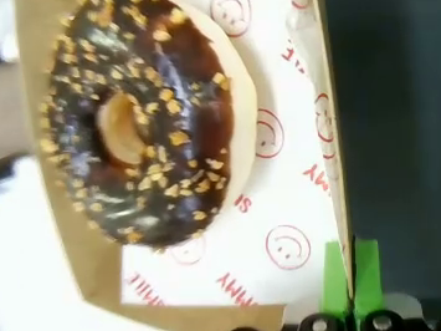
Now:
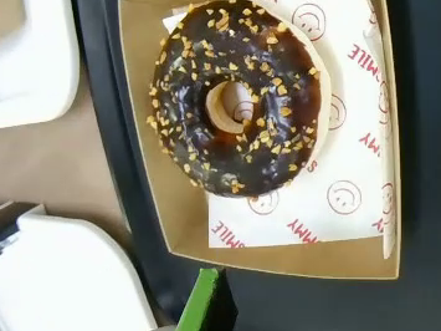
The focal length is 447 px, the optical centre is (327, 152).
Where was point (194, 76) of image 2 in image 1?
moved
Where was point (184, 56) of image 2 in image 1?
moved
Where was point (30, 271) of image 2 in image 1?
[19, 228]
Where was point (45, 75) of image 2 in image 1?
out of view
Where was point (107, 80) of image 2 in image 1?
out of view
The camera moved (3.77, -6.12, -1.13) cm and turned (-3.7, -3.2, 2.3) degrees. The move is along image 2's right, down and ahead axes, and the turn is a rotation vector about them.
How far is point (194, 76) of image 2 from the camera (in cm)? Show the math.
In image 1: it moved, so can't triangulate
Depth by eye ≈ 19.2 cm
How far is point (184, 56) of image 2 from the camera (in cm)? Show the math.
In image 1: it moved, so can't triangulate
Depth by eye ≈ 19.1 cm
